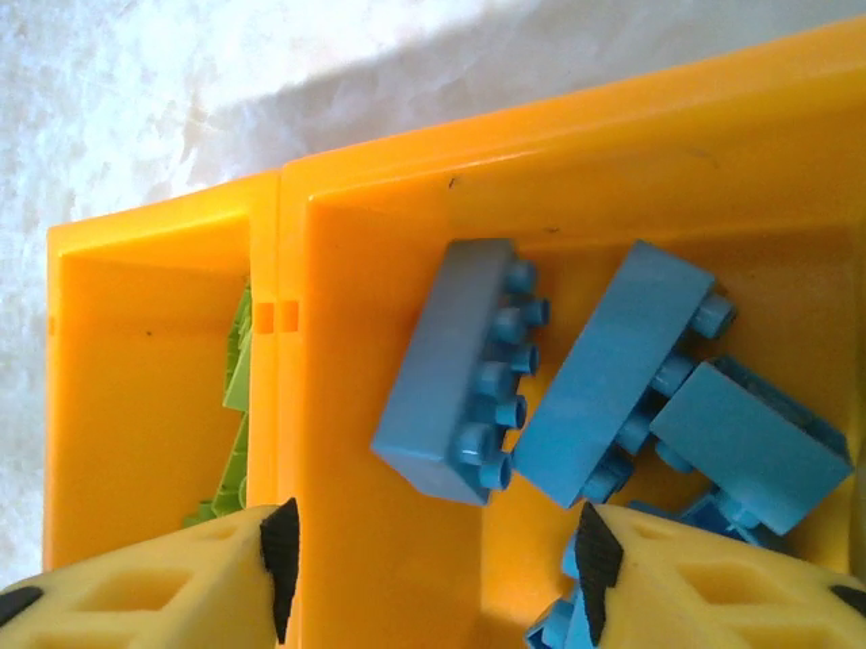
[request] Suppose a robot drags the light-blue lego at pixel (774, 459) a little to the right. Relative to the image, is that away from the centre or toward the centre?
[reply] away from the centre
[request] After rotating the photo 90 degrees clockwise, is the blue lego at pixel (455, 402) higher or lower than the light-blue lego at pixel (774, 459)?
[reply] higher
